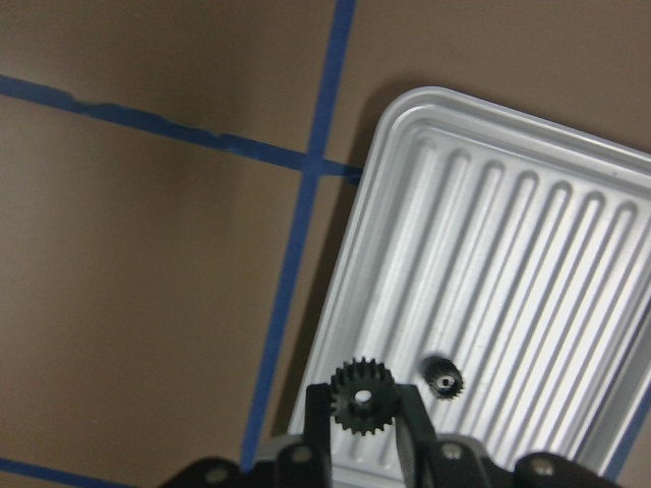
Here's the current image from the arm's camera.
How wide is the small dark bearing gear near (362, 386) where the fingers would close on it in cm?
2.0
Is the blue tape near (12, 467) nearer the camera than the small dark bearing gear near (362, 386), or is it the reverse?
small dark bearing gear
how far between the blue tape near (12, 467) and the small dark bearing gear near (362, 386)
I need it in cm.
29.2
